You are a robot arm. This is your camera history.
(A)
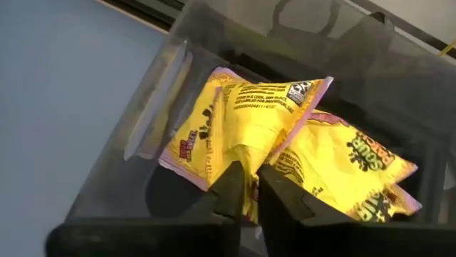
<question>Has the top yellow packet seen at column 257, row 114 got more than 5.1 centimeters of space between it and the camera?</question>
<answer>Yes</answer>
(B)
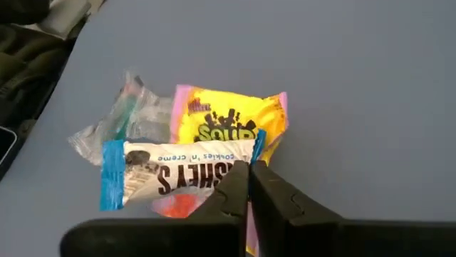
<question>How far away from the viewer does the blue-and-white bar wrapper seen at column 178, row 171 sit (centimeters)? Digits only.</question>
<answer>11.0</answer>
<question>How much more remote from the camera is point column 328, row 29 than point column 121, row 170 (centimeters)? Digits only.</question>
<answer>5.6</answer>
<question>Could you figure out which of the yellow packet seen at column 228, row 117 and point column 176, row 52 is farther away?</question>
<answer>point column 176, row 52</answer>
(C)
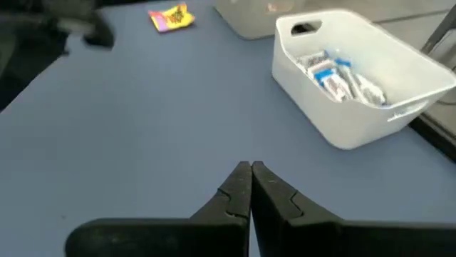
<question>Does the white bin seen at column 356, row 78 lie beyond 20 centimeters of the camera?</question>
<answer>Yes</answer>
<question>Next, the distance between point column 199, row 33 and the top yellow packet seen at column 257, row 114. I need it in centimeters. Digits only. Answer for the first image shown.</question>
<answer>8.9</answer>
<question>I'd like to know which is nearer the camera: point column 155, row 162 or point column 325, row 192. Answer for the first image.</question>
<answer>point column 325, row 192</answer>
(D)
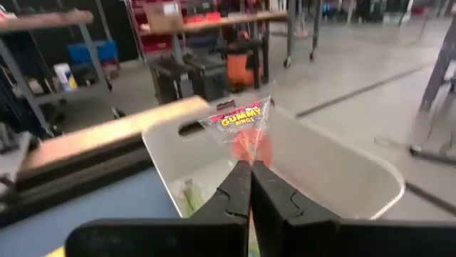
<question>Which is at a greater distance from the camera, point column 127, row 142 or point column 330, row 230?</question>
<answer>point column 127, row 142</answer>
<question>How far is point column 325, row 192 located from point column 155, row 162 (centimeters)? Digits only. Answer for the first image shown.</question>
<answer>10.1</answer>
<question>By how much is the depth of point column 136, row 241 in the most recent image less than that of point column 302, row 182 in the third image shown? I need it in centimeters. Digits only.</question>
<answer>21.3</answer>
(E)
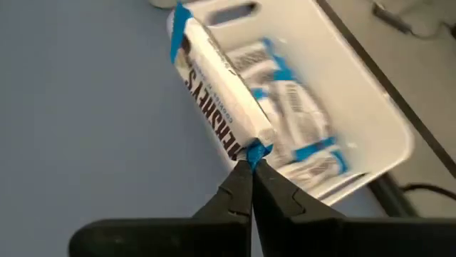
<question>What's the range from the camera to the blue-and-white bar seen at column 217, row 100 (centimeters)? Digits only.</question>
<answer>12.4</answer>
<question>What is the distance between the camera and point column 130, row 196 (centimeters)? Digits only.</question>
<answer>21.3</answer>
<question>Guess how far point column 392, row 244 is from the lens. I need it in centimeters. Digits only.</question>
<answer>3.6</answer>
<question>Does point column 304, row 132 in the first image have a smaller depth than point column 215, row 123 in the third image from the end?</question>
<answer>Yes</answer>
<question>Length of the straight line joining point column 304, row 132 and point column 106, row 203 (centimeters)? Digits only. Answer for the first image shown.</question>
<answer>12.2</answer>
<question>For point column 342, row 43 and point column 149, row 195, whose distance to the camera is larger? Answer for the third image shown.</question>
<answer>point column 342, row 43</answer>
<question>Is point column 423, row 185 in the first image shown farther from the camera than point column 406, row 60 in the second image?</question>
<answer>Yes</answer>
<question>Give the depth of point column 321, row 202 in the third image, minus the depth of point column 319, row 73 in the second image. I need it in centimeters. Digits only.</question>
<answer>8.4</answer>
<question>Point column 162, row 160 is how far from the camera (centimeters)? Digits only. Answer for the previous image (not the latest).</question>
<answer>23.9</answer>
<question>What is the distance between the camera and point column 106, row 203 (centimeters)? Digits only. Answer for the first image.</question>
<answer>13.8</answer>
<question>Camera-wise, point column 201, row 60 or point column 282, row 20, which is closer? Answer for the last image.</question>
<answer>point column 201, row 60</answer>
